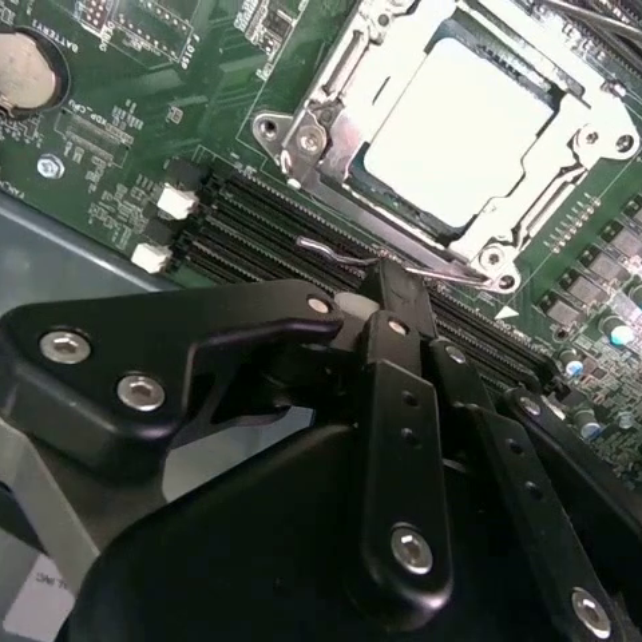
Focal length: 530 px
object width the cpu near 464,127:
4.5 centimetres
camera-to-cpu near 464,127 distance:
15.5 centimetres
